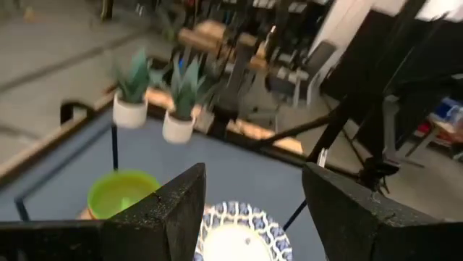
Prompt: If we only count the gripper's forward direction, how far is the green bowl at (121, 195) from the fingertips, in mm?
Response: ~279 millimeters.

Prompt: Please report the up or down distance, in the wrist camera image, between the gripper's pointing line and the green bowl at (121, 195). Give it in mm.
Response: Down by 207 millimeters.

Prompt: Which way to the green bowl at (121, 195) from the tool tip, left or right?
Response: Left.

